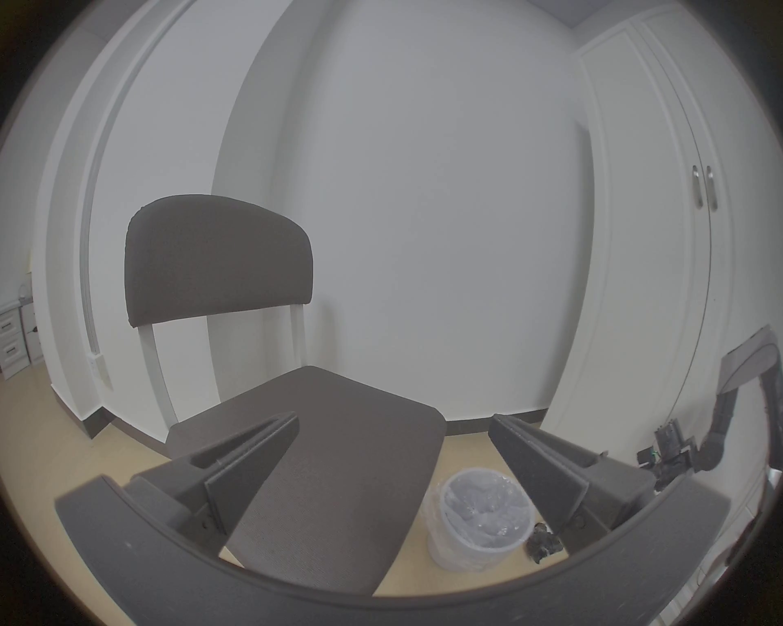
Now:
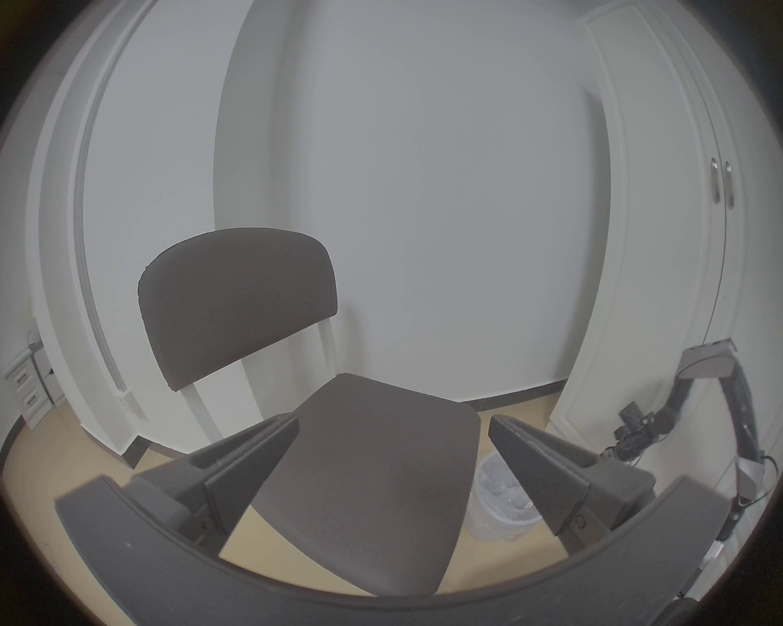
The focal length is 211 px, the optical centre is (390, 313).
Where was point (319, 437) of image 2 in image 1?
[266, 414]
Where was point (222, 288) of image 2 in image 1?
[201, 241]
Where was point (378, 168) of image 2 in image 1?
[371, 174]
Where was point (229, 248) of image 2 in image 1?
[217, 209]
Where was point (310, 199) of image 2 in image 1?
[305, 195]
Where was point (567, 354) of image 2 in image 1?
[550, 381]
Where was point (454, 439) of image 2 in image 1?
[410, 437]
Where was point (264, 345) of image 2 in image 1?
[229, 308]
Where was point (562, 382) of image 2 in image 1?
[542, 410]
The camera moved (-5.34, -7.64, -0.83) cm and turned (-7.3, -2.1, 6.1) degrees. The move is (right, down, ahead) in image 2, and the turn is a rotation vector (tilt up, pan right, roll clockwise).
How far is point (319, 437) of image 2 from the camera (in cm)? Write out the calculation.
In image 1: (266, 414)
Lens distortion: too large to triangulate
Depth ~ 34.7 cm
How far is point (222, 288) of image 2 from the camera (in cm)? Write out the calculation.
In image 1: (201, 241)
Lens distortion: too large to triangulate
Depth ~ 25.6 cm
